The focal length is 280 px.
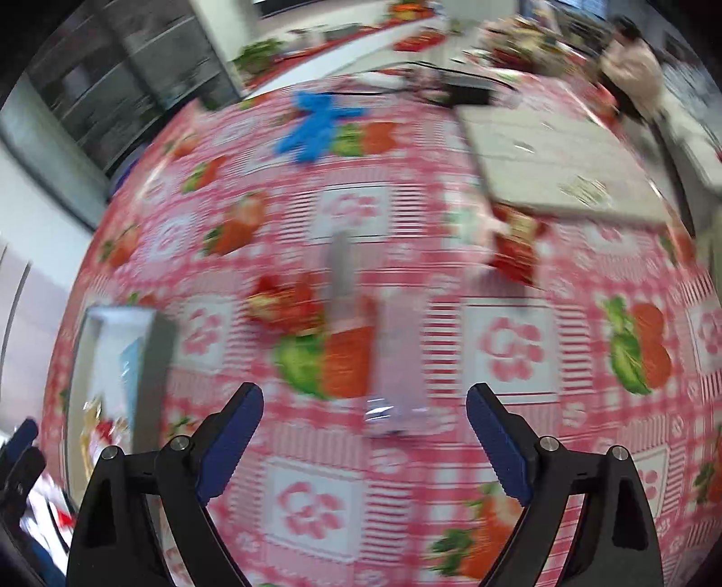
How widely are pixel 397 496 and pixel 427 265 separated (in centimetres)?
15.6

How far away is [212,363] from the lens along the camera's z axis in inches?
7.81

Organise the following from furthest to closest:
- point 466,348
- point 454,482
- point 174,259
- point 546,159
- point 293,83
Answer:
point 293,83 → point 174,259 → point 546,159 → point 466,348 → point 454,482

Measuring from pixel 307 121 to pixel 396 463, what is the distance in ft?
1.179

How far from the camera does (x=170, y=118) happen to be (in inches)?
36.33

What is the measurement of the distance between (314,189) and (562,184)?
23.7 centimetres

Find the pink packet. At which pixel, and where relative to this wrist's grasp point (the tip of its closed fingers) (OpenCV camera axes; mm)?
(400, 361), offset (20, -6, 27)

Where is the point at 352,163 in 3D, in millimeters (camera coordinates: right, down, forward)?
(-11, -147, 256)

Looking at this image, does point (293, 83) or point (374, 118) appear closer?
point (374, 118)

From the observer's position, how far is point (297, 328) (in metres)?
0.183

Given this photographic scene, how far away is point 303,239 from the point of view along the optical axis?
0.227 meters

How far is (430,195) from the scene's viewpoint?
22.0 cm

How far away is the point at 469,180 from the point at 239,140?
34.6 centimetres

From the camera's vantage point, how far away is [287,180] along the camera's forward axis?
26.7 cm

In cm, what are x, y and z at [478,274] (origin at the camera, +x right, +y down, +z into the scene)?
(8.0, -2.4, 18.3)

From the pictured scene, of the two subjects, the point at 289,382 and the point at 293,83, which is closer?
the point at 289,382

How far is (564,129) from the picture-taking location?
0.219 m

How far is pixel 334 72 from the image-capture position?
4.968ft
